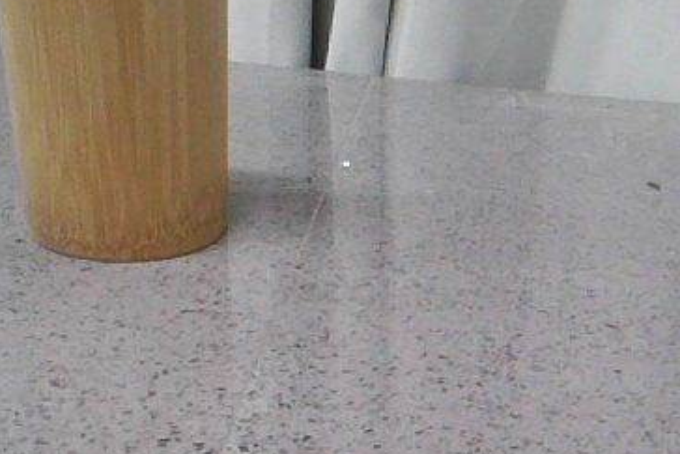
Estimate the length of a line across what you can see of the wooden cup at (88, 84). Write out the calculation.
Real size ≈ 7.4 cm
Endpoints: (10, 85), (224, 83)
Size in the image = sqrt((224 - 10)^2 + (85 - 83)^2) = 214 px
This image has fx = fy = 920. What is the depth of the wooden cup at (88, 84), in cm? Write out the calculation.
Depth = focal length * real size / size in the image = 920 * 7.4 / 214 = 31.8 cm
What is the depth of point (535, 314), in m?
0.34
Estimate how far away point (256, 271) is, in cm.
35.2
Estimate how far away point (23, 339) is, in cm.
29.6
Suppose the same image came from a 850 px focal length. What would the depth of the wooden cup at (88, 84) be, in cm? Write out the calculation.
Depth = focal length * real size / size in the image = 850 * 7.4 / 214 = 29.4 cm
